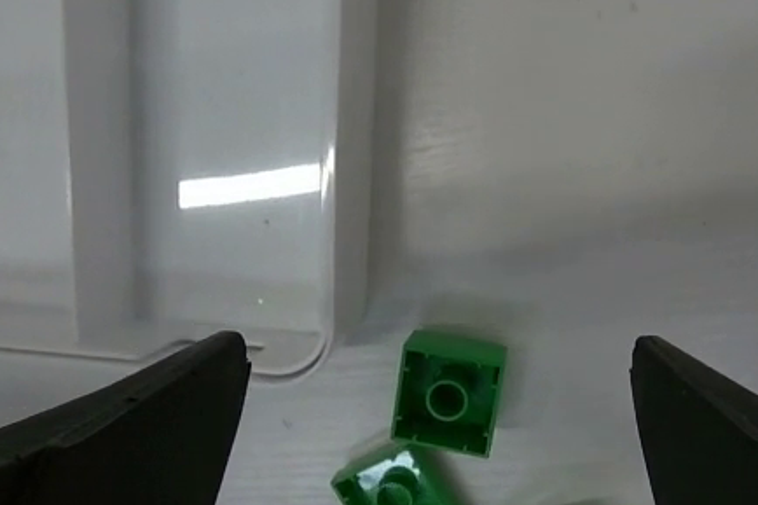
left/right distance from the fingertips to the green brick seen at 399,500
Measure in mm.
=> 16mm left
how much further does the gripper need to advance to be level with the white tray seen at 130,32
Measure in mm.
=> Approx. 116mm
how far sideways is the white tray seen at 130,32 from the tool tip
Measure in mm.
=> 102mm left
depth of the green brick seen at 399,500
Measure in mm.
=> Approx. 236mm
